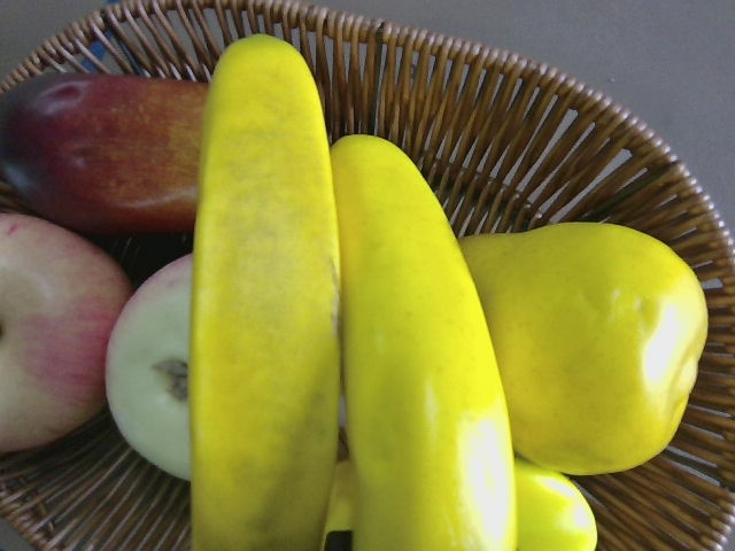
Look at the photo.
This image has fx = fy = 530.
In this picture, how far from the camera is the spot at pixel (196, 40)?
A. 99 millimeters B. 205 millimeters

B

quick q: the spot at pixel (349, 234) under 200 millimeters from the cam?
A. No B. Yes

B

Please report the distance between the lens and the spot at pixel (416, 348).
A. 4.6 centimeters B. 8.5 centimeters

B

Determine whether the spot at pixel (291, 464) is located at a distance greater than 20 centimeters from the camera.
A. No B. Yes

A

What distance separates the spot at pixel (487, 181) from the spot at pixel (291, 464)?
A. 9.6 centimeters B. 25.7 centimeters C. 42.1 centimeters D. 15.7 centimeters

D

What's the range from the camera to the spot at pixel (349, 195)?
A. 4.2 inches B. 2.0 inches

A

